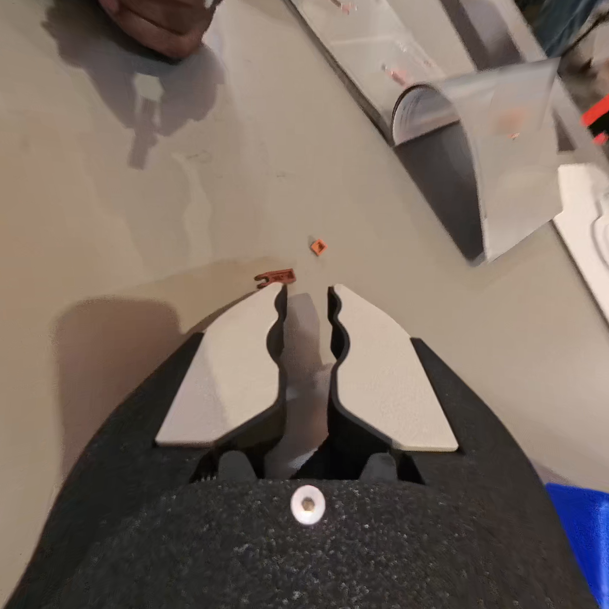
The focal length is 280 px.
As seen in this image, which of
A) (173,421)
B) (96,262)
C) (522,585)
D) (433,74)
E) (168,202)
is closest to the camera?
(522,585)

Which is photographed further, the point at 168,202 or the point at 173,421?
the point at 168,202

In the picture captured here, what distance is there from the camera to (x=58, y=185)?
142 millimetres

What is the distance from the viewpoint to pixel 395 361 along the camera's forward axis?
8.5cm

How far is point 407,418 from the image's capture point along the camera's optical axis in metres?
0.069

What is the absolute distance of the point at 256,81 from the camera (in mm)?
208

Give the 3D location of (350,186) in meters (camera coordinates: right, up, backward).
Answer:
(0.035, 0.086, -0.209)

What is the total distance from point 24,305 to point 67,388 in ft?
0.134

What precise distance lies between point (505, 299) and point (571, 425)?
0.106 m

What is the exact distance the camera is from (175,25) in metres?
0.157

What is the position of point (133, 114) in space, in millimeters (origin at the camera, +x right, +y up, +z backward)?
(-98, 110, -167)

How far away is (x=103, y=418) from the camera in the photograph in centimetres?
12.2

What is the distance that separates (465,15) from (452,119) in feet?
0.733

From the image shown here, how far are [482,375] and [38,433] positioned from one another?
9.68 inches

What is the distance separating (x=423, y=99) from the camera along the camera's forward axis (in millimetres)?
227

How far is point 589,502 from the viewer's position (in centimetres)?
13.6

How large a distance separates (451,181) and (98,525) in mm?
301

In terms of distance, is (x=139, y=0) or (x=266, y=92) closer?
(x=139, y=0)

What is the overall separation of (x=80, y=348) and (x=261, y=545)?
0.404 ft

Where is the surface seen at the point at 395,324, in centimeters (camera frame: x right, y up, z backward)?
(3.3, -0.7, -10.1)

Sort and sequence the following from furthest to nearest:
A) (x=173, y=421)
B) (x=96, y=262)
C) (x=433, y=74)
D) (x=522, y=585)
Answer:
(x=433, y=74) > (x=96, y=262) > (x=173, y=421) > (x=522, y=585)

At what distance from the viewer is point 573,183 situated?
32.3cm

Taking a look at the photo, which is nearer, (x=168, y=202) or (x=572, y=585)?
(x=572, y=585)
